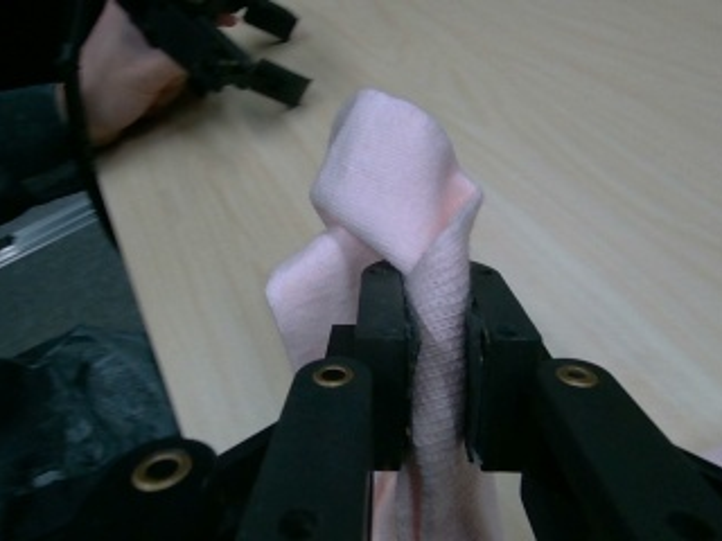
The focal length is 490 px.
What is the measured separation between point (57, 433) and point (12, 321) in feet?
3.481

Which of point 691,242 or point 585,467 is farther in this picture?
point 691,242

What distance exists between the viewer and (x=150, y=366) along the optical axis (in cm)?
27.6

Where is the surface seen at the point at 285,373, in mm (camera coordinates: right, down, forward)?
(-36, 50, 239)

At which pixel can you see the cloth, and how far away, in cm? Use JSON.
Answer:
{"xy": [395, 188], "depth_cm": 10.7}

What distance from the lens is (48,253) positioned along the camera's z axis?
122.3cm

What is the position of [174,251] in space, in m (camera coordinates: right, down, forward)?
(-0.111, -0.011, 0.298)

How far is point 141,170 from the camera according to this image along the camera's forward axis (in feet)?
1.143

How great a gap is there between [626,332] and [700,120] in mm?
151

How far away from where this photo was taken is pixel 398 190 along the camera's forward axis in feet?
0.349

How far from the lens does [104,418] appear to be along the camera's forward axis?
10.33 inches

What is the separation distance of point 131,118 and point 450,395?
352mm

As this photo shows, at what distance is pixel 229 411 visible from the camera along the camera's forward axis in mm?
234

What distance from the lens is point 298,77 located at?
33.4cm

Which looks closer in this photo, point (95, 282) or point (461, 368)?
point (461, 368)

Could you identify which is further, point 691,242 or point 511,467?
point 691,242

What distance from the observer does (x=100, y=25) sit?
32.7 centimetres

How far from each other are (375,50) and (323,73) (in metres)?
0.045
